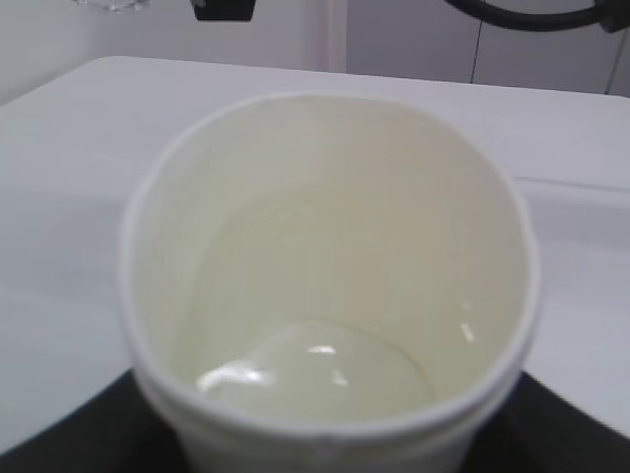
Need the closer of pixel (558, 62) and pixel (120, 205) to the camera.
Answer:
pixel (120, 205)
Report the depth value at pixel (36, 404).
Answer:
223 mm
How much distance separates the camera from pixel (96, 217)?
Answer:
336 mm
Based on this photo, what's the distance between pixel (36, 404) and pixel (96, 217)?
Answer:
141 mm
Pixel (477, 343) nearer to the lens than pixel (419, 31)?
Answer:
yes
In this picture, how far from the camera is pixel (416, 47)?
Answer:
1505 mm
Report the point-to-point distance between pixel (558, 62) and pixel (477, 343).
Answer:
1840 mm
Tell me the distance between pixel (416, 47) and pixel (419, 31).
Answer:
45 mm
